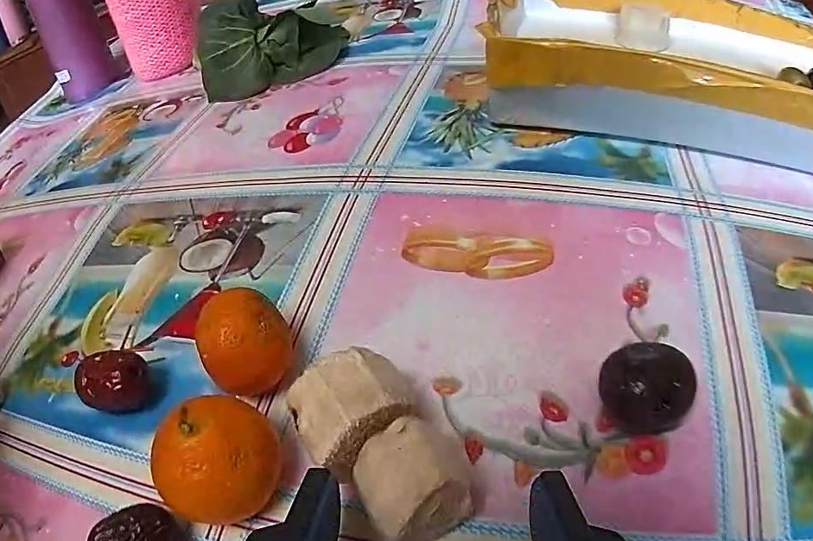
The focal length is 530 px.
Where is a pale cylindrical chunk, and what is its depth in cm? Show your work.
Position in the image: (412, 474)
Endpoints: (368, 514), (460, 447)
Apparent size = sqrt((460 - 368)^2 + (514 - 447)^2) = 114 px
Actual size: about 2.7 cm
Distance = focal length * actual size / apparent size = 530 * 2.7 / 114 = 12.6 cm
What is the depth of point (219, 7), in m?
0.29
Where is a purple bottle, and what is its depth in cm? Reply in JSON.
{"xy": [81, 58], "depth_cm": 37.4}
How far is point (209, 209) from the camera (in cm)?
22.6
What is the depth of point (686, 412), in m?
0.13
